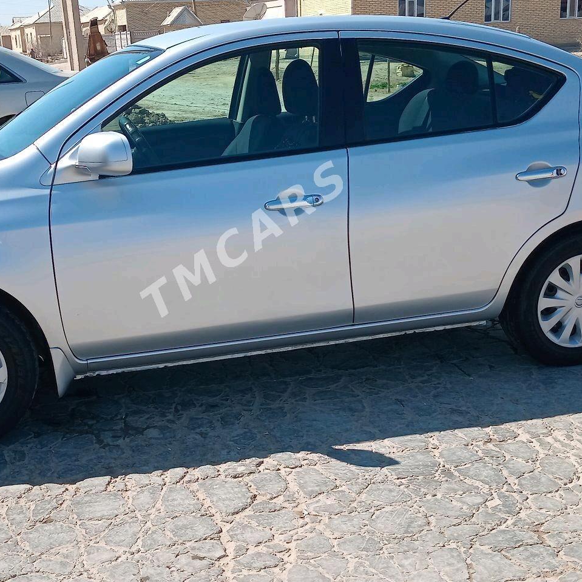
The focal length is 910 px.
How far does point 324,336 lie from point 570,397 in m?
1.25

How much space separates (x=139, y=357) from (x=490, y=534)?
1.73 m

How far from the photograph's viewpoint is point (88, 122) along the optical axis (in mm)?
4040

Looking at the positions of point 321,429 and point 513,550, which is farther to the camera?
point 321,429

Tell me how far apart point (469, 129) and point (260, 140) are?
1.04 meters

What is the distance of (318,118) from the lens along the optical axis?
4302 mm

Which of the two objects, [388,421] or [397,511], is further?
[388,421]

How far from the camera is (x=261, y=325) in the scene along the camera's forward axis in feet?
13.9

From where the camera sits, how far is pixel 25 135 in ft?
14.1

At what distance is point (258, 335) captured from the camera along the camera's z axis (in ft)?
14.0

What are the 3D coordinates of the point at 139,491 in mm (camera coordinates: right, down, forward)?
(-618, 816, 3681)

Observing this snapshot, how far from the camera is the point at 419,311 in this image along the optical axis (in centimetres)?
449

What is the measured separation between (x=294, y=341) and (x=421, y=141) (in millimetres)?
1124

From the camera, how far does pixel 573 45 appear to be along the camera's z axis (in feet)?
149

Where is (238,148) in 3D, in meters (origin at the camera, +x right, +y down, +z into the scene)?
(-0.24, -0.65, 4.21)

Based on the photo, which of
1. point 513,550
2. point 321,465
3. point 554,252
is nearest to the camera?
point 513,550

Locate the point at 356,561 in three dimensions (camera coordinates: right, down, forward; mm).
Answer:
(229, 947, 3174)

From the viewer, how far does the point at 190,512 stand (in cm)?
352

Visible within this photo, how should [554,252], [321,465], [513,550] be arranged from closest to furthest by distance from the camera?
1. [513,550]
2. [321,465]
3. [554,252]

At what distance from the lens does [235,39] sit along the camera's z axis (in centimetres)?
429

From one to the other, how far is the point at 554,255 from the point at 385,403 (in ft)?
3.68

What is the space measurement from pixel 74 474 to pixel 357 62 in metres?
2.29
